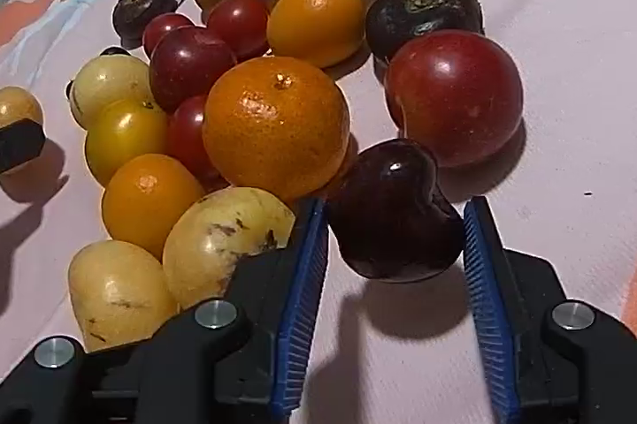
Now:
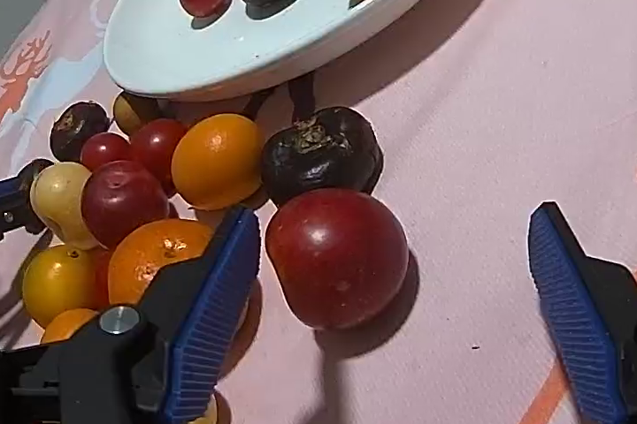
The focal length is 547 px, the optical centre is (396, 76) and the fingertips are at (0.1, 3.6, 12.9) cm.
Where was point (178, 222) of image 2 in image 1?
[282, 61]
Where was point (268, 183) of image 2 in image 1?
[375, 40]
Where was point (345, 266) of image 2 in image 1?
[478, 92]
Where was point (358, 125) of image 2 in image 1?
out of view
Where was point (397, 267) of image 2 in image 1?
[517, 108]
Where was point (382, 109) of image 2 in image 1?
out of view
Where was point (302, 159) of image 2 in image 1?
[412, 17]
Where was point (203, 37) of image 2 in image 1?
out of view
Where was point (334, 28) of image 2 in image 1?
out of view
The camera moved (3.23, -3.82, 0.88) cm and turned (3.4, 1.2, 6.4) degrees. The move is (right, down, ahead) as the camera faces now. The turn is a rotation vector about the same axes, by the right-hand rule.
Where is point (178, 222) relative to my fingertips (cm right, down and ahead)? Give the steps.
Match in image 1: (282, 61)
Lens distortion: too large to triangulate
Depth by eye ≈ 16.3 cm
Right of the camera ≈ -7.1 cm
Down from the camera ≈ 4.8 cm
From the fingertips = (right, down, depth) − fingertips = (-7.1, 4.8, 16.3) − (0.1, 3.6, 12.9) = (-7.2, 1.2, 3.4) cm
Would closing now pinch that exact spot? no
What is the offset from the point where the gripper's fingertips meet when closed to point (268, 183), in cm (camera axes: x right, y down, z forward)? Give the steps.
Match in image 1: (375, 40)
Lens distortion: small
Without the rotation = (375, 40) rotated by (-3.4, -1.2, -6.4) degrees = (362, 76)
Shift in y = 76 − 183 = -107 px
Pixels from centre = 76 − 76 = 0 px
Depth = (focal length × move down − pixels from centre × move ahead) ÷ shift = (547 × (-3.82) − 0 × 0.88) ÷ (-107) = (-2089.54 − 0) ÷ (-107) = -2089.54 ÷ (-107) = 19.5 cm
Right of the camera ≈ -4.7 cm
Down from the camera ≈ 4.0 cm
From the fingertips = (right, down, depth) − fingertips = (-4.7, 4.0, 19.5) − (0.1, 3.6, 12.9) = (-4.8, 0.4, 6.6) cm
Would closing now pinch that exact spot? no
